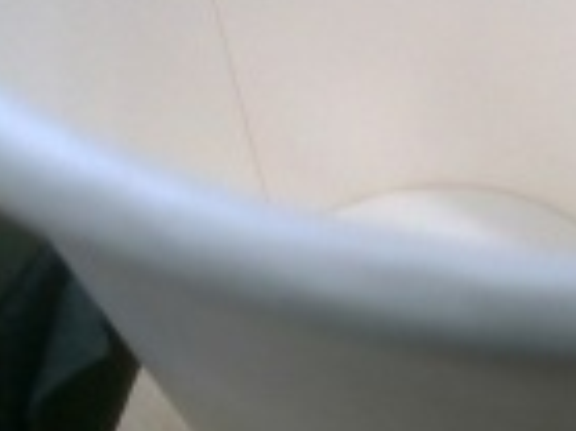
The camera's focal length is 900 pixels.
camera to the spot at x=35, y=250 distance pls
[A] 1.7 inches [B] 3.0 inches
B
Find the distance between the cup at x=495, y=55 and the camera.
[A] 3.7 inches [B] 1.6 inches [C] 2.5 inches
A
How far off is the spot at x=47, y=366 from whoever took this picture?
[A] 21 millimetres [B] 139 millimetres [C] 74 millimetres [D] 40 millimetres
C
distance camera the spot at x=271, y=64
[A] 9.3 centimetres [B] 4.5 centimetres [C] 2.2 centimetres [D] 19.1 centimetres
A
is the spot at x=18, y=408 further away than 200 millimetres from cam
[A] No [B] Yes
A
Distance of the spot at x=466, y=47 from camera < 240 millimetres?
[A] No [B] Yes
B
